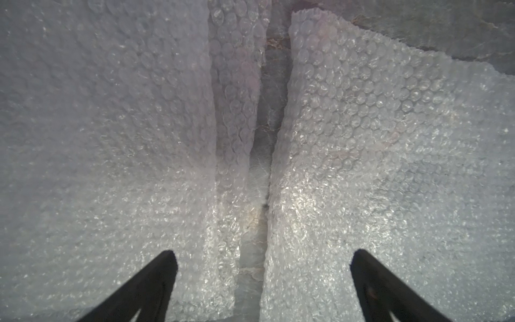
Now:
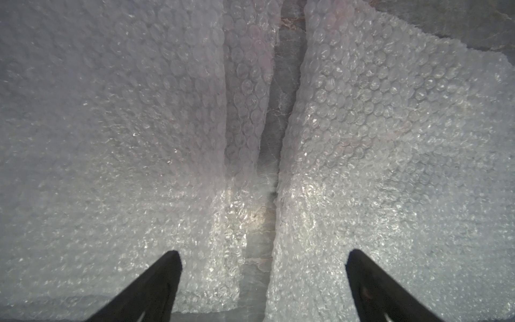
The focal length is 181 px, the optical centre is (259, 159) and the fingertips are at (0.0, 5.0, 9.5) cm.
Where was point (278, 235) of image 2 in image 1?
[269, 246]
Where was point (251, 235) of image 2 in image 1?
[244, 246]
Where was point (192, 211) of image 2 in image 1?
[186, 226]
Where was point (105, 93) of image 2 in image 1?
[100, 119]
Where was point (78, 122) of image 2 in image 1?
[75, 146]
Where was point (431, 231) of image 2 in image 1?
[422, 237]
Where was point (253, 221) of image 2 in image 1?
[246, 233]
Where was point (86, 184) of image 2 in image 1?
[85, 204]
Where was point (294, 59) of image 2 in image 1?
[281, 77]
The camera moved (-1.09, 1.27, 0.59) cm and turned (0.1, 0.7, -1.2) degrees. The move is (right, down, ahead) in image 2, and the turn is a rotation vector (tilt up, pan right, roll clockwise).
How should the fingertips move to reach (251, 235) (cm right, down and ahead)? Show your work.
Match in image 1: (244, 246)
Lens distortion: small, but non-square pixels can throw off triangulation
Depth by eye ≈ 16.6 cm
Right of the camera ≈ -0.7 cm
Down from the camera ≈ 6.6 cm
From the fingertips = (right, down, depth) − fingertips = (-0.7, 6.6, 16.6) − (0.0, 5.0, 9.5) = (-0.7, 1.6, 7.1) cm
Is that point where the fingertips would close? no
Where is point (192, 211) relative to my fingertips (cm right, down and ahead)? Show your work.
Match in image 1: (186, 226)
Lens distortion: small, but non-square pixels can throw off triangulation
Depth by eye ≈ 15.0 cm
Right of the camera ≈ -5.5 cm
Down from the camera ≈ 4.1 cm
From the fingertips = (right, down, depth) − fingertips = (-5.5, 4.1, 15.0) − (0.0, 5.0, 9.5) = (-5.5, -0.9, 5.5) cm
Is that point where the fingertips would close? no
